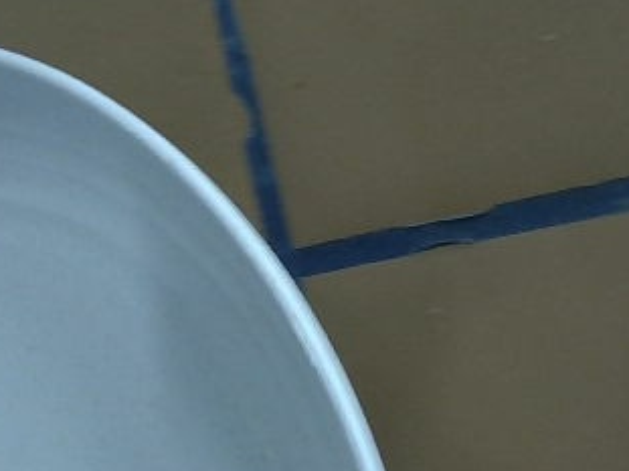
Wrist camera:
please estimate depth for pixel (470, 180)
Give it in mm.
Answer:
296 mm.
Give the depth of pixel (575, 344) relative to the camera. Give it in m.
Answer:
0.286 m.
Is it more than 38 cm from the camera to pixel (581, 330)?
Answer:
No.
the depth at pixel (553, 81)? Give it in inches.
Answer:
11.1 in.
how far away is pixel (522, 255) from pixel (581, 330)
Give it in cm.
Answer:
2.8 cm.
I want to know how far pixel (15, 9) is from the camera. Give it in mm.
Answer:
373 mm.
